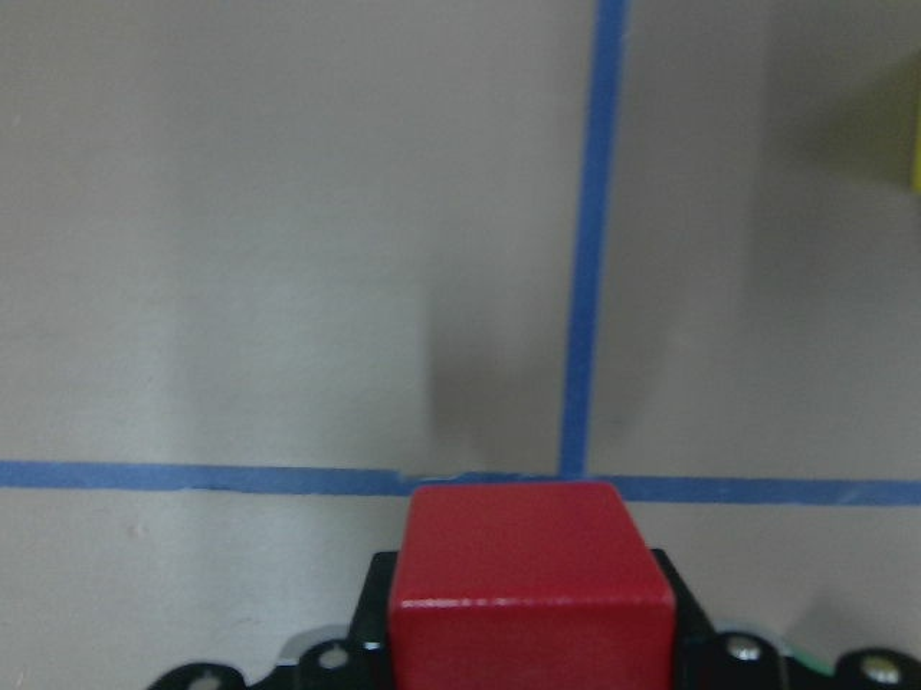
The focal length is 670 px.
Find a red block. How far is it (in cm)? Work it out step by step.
Position in the image: (533, 588)
Opposite edges: (393, 585), (668, 585)
Size in pixels = 668 − 393 = 275 px
Actual size ≈ 4.8 cm
Distance from the camera = focal length × actual size ÷ size in pixels = 670 × 4.8 ÷ 275 = 11.7 cm
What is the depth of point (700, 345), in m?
0.23
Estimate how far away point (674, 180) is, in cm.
22.3
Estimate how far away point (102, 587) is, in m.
0.24
